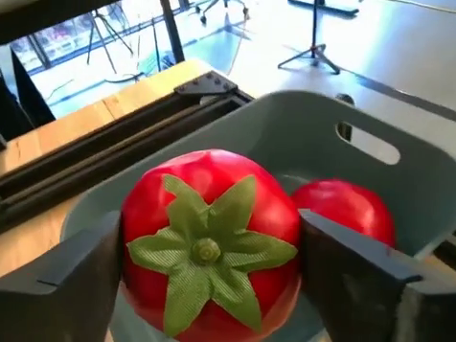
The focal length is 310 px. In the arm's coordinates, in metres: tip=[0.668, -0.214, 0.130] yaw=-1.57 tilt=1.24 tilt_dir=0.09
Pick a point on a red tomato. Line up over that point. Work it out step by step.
Red tomato: at (208, 236)
Spot straight below the gripper: (215, 223)
Error right in the image ≈ -0.001 m
Error up in the image ≈ -0.016 m
Image right, in the arm's axes = (cos(yaw), sin(yaw)) = (cos(-1.57), sin(-1.57)) = (0.001, -1.000)
Image up, in the arm's axes = (-sin(yaw), cos(yaw)) = (1.000, 0.001)
Move = error right * image right + error up * image up = -0.001 * (0.001, -1.000) + (-0.016) * (1.000, 0.001) = (-0.016, 0.001) m
New position = tip + move = (0.668, -0.214) + (-0.016, 0.001) = (0.652, -0.213) m
Length of the move = sqrt((-0.016)^2 + 0.001^2) = 0.016 m
Already lined up (within 0.02 m)? 0.016 < 0.02, so yes
